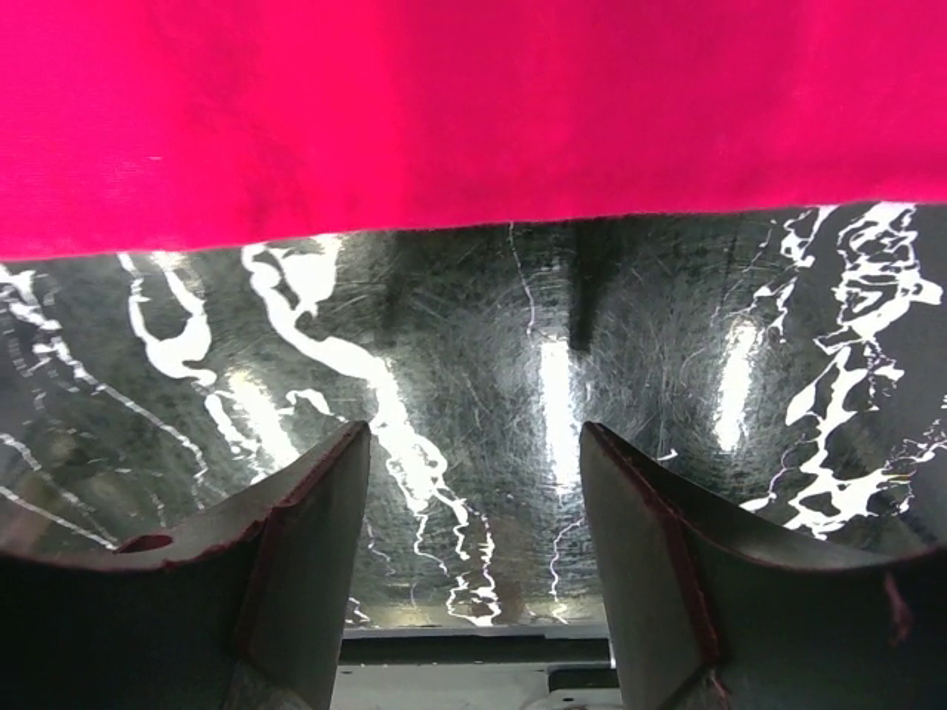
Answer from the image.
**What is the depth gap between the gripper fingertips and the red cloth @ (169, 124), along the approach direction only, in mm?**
28 millimeters

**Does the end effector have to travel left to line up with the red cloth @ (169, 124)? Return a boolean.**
true

